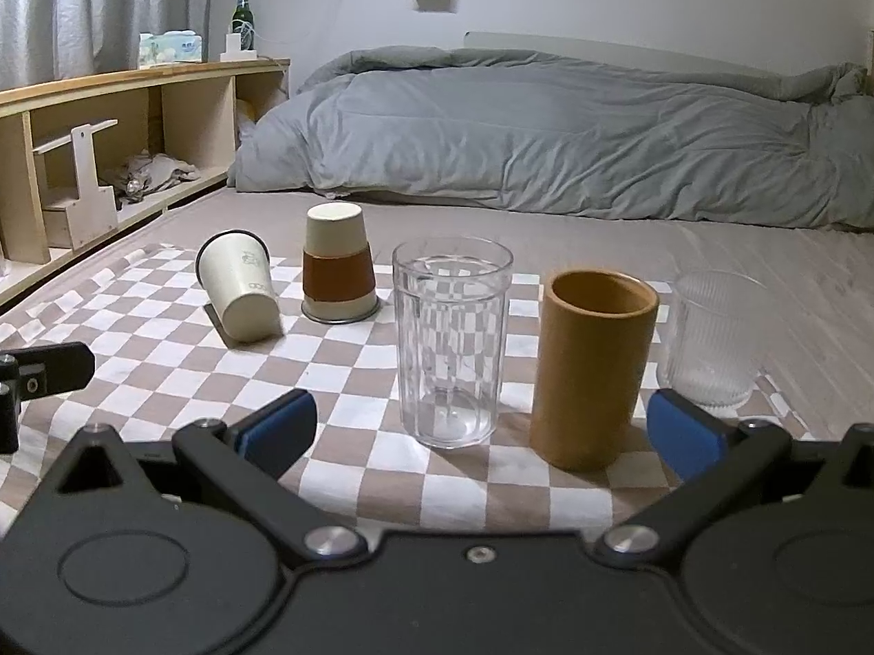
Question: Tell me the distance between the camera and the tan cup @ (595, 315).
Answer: 275 millimeters

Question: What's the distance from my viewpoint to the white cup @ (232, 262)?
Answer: 453 millimeters

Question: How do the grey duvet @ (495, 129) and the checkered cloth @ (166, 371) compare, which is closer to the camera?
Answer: the checkered cloth

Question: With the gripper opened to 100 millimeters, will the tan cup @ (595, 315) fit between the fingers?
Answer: yes

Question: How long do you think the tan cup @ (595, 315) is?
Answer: 135 millimeters

